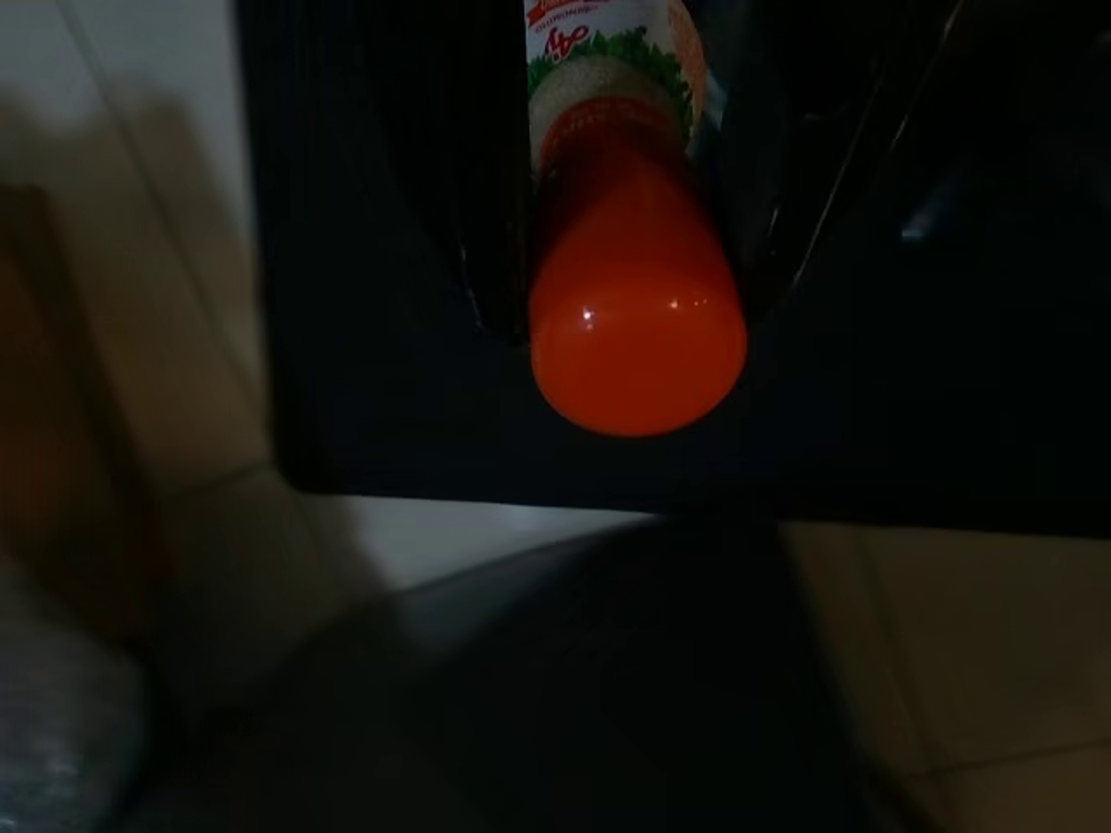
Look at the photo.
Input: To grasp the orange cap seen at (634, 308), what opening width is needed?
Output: 2.1 centimetres
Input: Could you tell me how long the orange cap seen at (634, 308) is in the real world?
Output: 4.1 centimetres
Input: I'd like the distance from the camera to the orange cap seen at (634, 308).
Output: 7.0 centimetres
